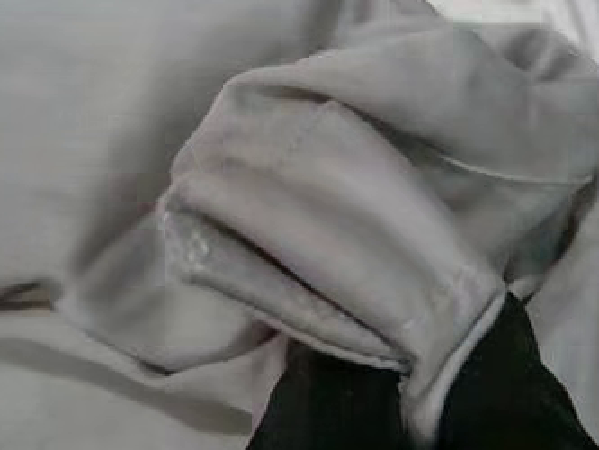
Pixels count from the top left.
Q: What's the spatial distance between the spot at pixel [384, 346] and the spot at pixel [393, 56] in m? Format: JSON
A: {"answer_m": 0.04}
Q: Please tell me the depth of the spot at pixel [416, 441] as seen from the camera. (Unit: m) Format: JSON
A: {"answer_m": 0.06}
Q: please estimate depth for the spot at pixel [436, 134]
(Unit: m) Format: JSON
A: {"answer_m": 0.10}
